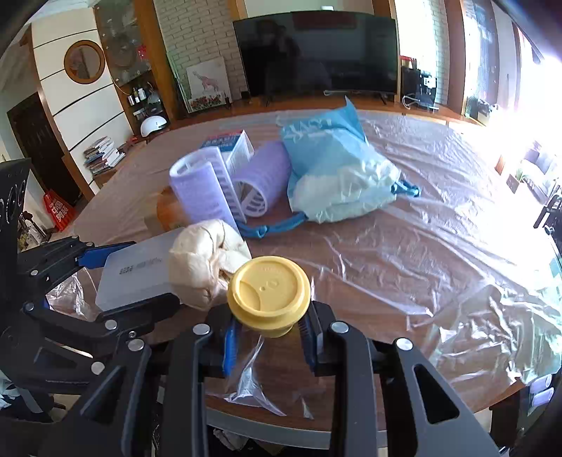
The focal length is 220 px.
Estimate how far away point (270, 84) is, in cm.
140.4
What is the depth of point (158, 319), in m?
0.110
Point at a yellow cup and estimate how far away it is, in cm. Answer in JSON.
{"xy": [268, 295], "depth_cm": 8.9}
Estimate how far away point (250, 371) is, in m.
0.109
